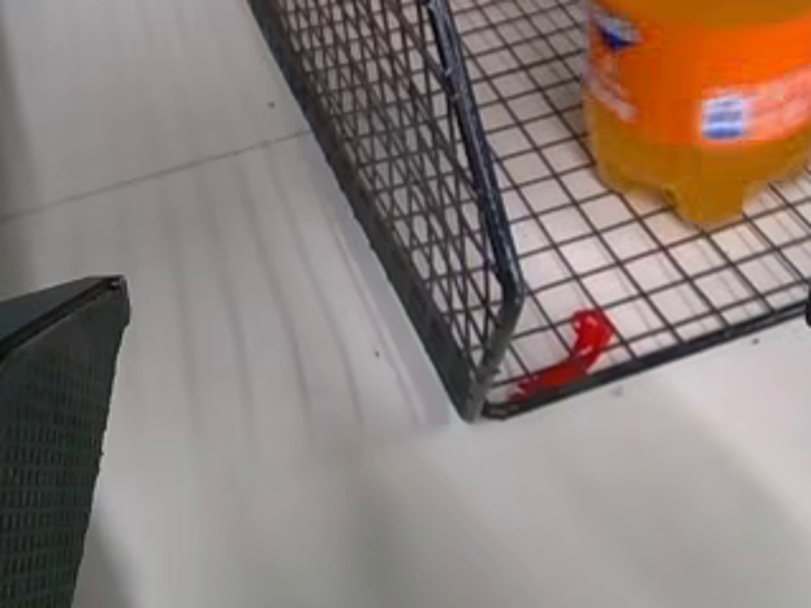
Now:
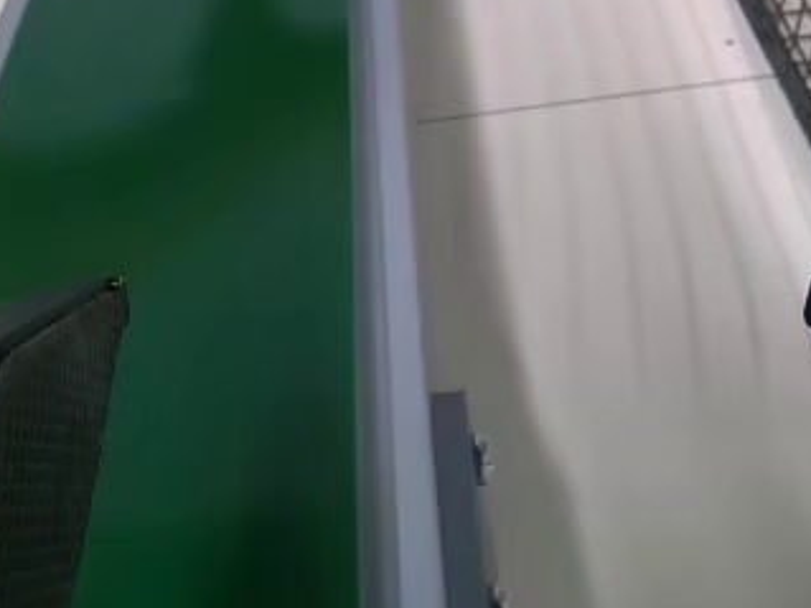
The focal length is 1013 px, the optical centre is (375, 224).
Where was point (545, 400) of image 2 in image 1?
[108, 481]
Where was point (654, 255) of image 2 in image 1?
[208, 318]
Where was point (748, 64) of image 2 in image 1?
[288, 123]
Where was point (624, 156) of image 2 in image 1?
[178, 226]
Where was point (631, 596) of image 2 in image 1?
out of view
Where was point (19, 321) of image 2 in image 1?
on the gripper
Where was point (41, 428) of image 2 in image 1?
on the gripper
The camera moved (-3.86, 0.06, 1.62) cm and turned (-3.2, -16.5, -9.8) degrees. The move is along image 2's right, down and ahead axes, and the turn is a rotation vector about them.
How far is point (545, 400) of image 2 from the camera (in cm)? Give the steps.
Same point in image 1: (108, 481)
Lens distortion: small
With the camera's turn undone = (108, 481) rotated by (3.2, 16.5, 9.8) degrees = (373, 391)
Shift in x = 373 - 545 = -172 px
Pixels from centre = 373 - 375 = -2 px
Depth = (focal length · move right - pixels from centre · move ahead) / shift = (1013 · (-3.86) - (-2) · 1.62) / (-172) = (-3910.18 - (-3.24)) / (-172) = -3906.94 / (-172) = 22.7 cm
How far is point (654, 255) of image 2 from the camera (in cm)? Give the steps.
Same point in image 1: (208, 318)
Lens distortion: small
With the camera's turn undone = (208, 318) rotated by (3.2, 16.5, 9.8) degrees = (492, 256)
Shift in x = 492 - 654 = -162 px
Pixels from centre = 492 - 375 = 117 px
Depth = (focal length · move right - pixels from centre · move ahead) / shift = (1013 · (-3.86) - 117 · 1.62) / (-162) = (-3910.18 - 189.54) / (-162) = -4099.72 / (-162) = 25.3 cm
